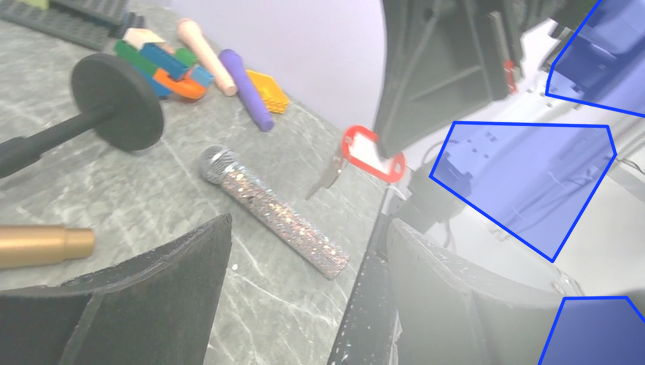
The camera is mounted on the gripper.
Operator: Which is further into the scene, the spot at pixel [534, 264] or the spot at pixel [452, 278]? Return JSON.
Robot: {"result": "spot at pixel [534, 264]"}
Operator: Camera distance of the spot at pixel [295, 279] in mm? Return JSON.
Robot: {"result_mm": 386}
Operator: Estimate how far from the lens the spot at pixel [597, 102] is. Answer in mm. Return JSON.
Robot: {"result_mm": 460}
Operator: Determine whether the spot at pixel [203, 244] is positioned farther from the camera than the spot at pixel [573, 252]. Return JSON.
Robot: {"result": false}
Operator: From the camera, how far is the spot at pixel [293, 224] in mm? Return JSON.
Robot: {"result_mm": 404}
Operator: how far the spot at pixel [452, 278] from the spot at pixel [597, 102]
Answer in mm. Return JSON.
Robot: {"result_mm": 540}
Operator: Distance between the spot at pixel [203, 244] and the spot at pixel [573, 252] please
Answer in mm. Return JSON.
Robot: {"result_mm": 1101}
